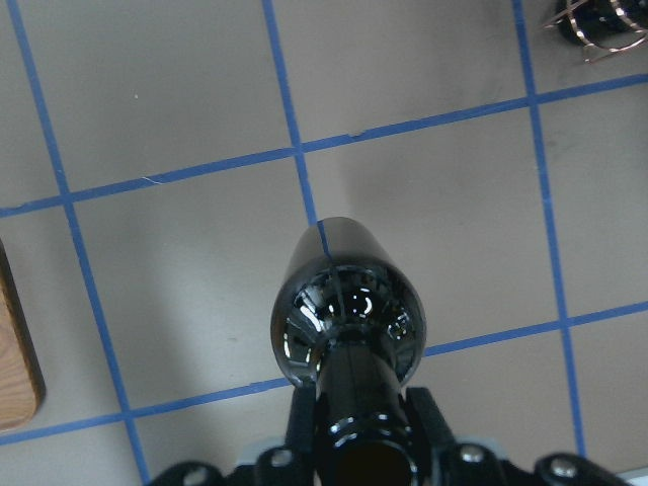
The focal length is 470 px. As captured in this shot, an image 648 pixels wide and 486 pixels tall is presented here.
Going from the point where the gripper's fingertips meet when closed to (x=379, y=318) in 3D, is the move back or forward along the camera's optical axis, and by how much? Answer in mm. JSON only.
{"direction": "forward", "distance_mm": 38}

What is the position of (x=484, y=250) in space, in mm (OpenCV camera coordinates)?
(168, 8, 499)

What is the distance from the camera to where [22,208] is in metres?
0.483

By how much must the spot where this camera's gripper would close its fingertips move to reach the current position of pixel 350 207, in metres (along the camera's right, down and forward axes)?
(0.014, -0.095, 0.329)

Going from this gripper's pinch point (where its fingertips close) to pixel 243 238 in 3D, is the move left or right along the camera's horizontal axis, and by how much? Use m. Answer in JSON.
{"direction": "left", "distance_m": 0.098}

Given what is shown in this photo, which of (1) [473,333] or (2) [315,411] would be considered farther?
(1) [473,333]

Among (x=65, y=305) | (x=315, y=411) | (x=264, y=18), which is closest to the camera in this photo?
(x=315, y=411)

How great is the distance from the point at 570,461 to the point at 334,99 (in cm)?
42.0

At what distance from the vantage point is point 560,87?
1.573 feet

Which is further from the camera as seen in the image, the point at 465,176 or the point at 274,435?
the point at 274,435

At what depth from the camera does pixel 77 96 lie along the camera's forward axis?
47.0 centimetres

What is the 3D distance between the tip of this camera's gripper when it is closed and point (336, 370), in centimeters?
1.7

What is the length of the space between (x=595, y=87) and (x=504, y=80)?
0.095 m

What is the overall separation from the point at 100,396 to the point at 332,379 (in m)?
0.450

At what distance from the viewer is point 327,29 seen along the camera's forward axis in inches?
18.36

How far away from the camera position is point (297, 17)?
0.464 metres

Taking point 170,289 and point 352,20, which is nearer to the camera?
point 352,20

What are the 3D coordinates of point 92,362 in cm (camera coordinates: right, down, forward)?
(-25.1, 12.9, 50.6)

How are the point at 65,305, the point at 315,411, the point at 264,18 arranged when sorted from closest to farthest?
the point at 315,411, the point at 264,18, the point at 65,305

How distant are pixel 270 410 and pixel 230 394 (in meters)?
0.048

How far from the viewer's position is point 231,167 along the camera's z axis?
0.482 m

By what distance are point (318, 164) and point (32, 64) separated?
11.80 inches

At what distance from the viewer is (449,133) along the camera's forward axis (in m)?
0.482

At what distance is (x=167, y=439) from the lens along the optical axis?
0.519 m

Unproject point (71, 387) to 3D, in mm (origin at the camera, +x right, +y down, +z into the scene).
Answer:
(-276, 156, 509)

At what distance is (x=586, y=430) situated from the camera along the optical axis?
530 millimetres

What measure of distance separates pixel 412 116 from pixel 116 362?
40.6 cm
